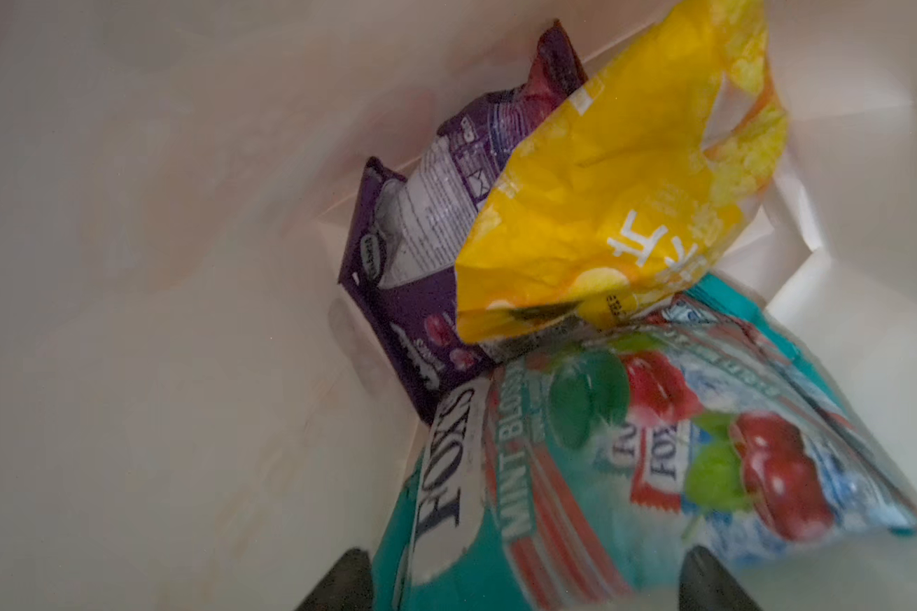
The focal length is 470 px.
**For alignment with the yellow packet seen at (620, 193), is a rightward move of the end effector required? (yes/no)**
Yes

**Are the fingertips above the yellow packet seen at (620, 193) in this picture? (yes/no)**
No

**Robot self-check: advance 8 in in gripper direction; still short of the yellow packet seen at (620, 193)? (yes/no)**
No

